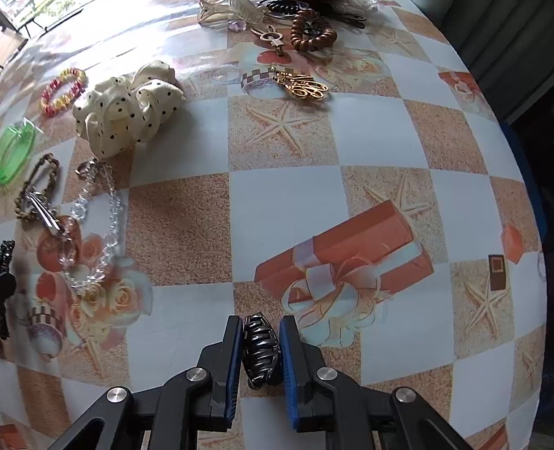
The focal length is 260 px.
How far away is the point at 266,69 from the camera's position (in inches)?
7.01

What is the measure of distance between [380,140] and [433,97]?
0.289ft

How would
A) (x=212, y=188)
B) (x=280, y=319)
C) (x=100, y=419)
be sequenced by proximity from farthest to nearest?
1. (x=212, y=188)
2. (x=280, y=319)
3. (x=100, y=419)

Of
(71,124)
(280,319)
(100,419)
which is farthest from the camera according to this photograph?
(71,124)

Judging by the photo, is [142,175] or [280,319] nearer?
[280,319]

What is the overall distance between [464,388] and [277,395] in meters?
0.13

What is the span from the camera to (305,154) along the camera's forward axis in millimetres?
156

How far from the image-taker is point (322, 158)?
0.15m

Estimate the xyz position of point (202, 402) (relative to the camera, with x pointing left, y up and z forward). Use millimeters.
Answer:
(21, -50, 60)

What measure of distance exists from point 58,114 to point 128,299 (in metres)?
0.21

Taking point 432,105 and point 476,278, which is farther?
point 432,105

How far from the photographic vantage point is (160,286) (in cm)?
13.3

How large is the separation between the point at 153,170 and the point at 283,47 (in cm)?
14.7

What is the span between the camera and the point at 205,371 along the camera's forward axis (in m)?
0.07

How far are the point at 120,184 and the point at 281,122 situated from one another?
11.3 cm

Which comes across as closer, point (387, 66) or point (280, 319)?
point (280, 319)

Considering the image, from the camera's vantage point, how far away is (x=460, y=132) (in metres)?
0.17

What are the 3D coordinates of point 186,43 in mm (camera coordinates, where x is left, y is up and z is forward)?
(79, 175, 193)

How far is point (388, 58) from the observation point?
18.9 cm

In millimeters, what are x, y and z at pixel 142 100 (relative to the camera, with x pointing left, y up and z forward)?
(81, 81, 135)

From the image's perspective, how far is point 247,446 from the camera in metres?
0.11

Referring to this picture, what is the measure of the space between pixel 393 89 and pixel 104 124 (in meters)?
0.21

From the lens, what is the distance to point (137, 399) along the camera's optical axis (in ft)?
0.19
